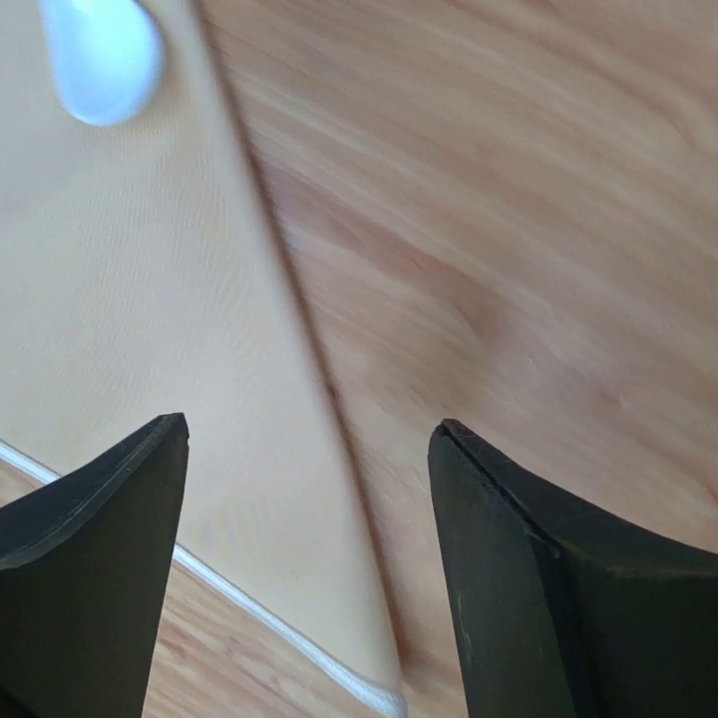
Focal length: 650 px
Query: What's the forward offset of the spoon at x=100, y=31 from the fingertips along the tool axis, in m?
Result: approx. 0.171 meters
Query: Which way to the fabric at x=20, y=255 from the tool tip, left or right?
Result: left
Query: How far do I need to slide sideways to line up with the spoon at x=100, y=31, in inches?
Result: 3.1 inches to the left
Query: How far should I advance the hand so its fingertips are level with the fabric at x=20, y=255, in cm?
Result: approx. 12.5 centimeters
